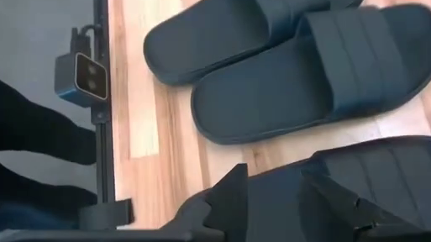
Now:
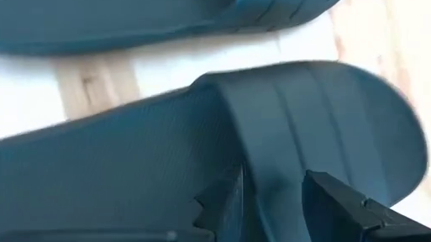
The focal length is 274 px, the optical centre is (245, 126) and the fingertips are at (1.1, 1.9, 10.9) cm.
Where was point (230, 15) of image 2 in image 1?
[333, 115]
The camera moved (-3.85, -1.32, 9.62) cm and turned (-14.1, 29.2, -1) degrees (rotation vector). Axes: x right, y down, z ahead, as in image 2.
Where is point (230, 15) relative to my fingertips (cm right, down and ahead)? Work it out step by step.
Match in image 1: (333, 115)
Lens distortion: small
Corrected for the turn = (333, 115) rotated by (14.1, -29.2, 1) degrees = (190, 46)
Disparity in x = 190 − 230 = -40 px
Pixels from centre = 190 − 245 = -55 px
Depth = (focal length × move right − pixels from centre × move ahead) ÷ disparity = (274 × (-3.85) − (-55) × 9.62) ÷ (-40) = (-1054.9 − (-529.1)) ÷ (-40) = -525.8 ÷ (-40) = 13.1 cm
Right of the camera = (x − centre x) × depth ÷ focal length = (230 − 245) × 13.1 ÷ 274 = -0.7 cm
Down from the camera = (y − centre y) × depth ÷ focal length = (15 − 126) × 13.1 ÷ 274 = -5.3 cm
From the fingertips = (right, down, depth) − fingertips = (-0.7, -5.3, 13.1) − (1.1, 1.9, 10.9) = (-1.8, -7.2, 2.2) cm
Between the fingers? no
